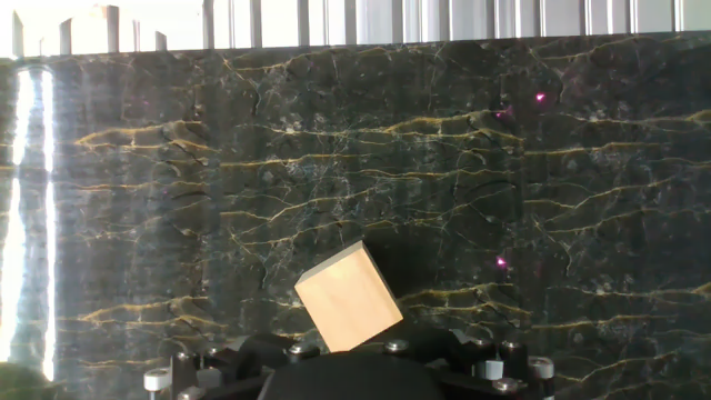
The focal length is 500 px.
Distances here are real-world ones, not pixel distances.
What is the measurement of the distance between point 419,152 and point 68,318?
32.0 centimetres

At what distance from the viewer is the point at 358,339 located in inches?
14.32

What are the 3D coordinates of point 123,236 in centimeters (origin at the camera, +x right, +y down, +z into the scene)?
(-19.3, 3.3, 41.5)

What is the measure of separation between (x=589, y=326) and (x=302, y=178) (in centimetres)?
26.8

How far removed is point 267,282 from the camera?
41.6 cm

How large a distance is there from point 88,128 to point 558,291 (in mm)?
411

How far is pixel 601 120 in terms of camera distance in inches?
16.53

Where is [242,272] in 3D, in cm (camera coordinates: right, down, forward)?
(-9.6, 6.4, 41.6)

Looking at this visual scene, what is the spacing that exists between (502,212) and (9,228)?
0.407m

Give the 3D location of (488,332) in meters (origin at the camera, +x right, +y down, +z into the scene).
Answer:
(0.107, 0.114, 0.418)

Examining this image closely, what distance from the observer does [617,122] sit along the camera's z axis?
420mm

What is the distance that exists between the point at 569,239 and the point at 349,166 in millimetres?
193

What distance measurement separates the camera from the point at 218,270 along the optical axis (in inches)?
16.35

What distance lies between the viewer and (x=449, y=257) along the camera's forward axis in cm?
41.8

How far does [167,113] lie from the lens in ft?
1.362

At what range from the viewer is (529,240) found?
419mm

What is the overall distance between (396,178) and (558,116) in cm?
14.5

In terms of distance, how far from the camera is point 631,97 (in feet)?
1.378
